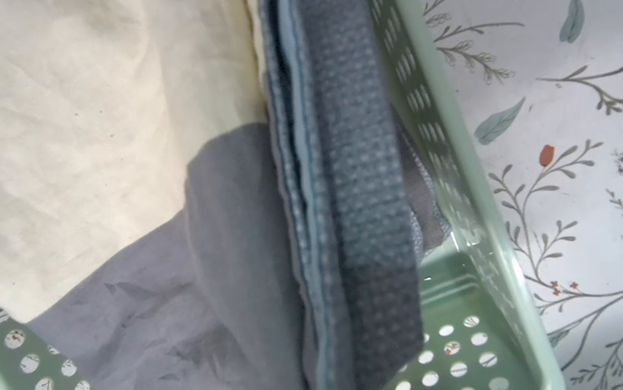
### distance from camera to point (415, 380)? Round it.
18 centimeters from the camera.

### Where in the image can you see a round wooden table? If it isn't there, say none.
none

